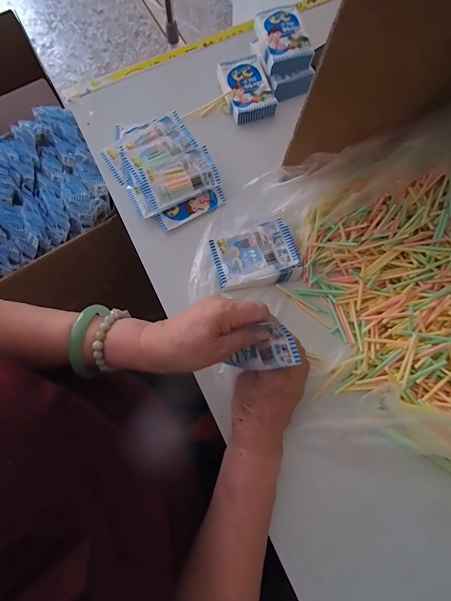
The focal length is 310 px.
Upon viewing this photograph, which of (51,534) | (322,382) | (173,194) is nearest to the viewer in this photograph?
(51,534)

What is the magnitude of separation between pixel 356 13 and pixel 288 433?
408mm

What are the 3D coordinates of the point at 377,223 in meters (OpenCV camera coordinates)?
(0.194, -0.099, 0.415)

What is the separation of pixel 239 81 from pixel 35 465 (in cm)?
58.0

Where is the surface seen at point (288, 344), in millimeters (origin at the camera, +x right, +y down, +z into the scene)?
(60, 43, 310)

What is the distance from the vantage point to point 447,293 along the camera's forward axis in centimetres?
38.0

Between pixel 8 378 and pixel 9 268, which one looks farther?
pixel 9 268

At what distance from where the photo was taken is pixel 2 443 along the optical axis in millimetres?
200

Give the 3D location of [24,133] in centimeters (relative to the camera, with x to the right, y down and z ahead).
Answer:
(-40.0, -33.1, 59.2)

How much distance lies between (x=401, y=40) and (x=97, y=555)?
47.6 centimetres

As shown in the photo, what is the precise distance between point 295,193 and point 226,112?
0.742ft

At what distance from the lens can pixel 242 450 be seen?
1.073 feet

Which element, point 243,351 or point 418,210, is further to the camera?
point 418,210

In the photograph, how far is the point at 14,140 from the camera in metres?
0.597

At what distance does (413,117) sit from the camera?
1.196 ft

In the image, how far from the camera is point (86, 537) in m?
0.206

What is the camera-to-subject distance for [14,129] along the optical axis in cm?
58.9

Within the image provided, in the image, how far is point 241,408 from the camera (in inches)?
13.23

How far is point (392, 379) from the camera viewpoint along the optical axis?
38.2 cm

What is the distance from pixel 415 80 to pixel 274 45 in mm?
271

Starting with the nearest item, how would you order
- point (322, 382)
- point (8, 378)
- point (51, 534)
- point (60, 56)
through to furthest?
point (51, 534) < point (8, 378) < point (322, 382) < point (60, 56)

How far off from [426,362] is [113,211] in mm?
525

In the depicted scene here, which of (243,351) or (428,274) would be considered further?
(428,274)
